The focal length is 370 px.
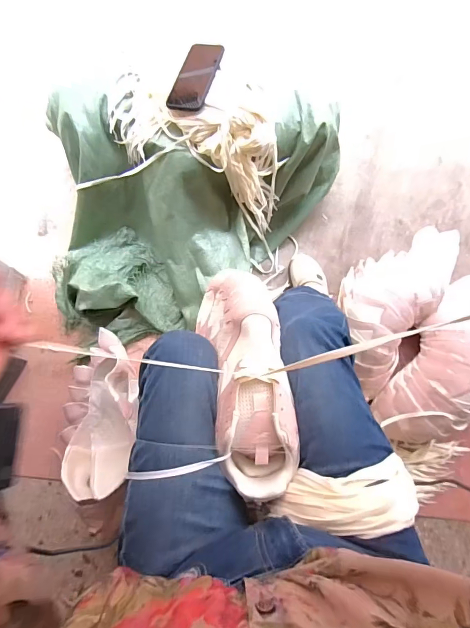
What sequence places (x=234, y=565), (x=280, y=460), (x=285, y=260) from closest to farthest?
(x=234, y=565) < (x=280, y=460) < (x=285, y=260)

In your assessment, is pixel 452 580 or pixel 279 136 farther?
pixel 279 136

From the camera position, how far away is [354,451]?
0.440 meters

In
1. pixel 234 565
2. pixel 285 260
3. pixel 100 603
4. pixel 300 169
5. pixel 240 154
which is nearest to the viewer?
pixel 100 603

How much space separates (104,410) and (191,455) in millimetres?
267

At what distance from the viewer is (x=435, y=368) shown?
2.581 feet

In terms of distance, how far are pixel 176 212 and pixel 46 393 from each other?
21.52 inches

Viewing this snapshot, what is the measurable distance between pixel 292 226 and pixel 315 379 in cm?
63.7

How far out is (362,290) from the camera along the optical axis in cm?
86.6

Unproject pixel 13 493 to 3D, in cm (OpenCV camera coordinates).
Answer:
(-49.6, 40.1, 83.0)

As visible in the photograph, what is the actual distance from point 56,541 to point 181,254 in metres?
0.707

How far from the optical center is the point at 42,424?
2.974ft

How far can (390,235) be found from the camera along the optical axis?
41.50 inches

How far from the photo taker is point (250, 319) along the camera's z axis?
469 mm

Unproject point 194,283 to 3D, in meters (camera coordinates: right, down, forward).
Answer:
(-0.100, -0.075, 0.920)

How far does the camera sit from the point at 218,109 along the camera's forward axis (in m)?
0.755

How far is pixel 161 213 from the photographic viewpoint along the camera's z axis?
857mm

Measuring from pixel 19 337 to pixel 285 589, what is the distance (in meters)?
0.309

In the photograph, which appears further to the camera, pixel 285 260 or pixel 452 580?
pixel 285 260

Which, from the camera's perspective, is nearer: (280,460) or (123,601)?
(123,601)

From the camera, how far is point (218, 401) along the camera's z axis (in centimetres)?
46.6

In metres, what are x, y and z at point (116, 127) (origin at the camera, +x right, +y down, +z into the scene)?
(-0.268, -0.421, 0.838)

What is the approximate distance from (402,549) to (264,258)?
2.450 ft
